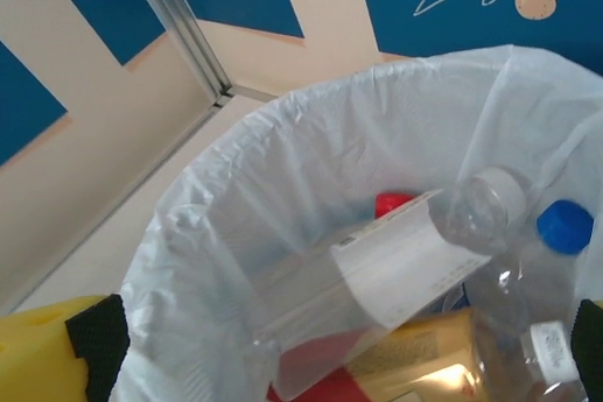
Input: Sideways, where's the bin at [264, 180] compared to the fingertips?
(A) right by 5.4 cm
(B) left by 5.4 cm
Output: B
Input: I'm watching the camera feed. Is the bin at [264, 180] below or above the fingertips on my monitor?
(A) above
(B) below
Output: A
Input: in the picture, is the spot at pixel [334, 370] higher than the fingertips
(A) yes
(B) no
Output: B
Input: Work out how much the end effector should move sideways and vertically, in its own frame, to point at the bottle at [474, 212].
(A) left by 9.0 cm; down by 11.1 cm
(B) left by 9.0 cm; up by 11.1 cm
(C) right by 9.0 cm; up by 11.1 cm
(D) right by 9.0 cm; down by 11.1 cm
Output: D
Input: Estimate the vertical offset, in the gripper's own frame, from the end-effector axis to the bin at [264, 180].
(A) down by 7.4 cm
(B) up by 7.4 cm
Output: A
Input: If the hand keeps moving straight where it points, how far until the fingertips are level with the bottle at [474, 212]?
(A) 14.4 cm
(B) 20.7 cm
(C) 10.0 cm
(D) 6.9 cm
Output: B
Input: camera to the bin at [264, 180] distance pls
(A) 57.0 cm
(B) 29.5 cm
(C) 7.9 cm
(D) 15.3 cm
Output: B
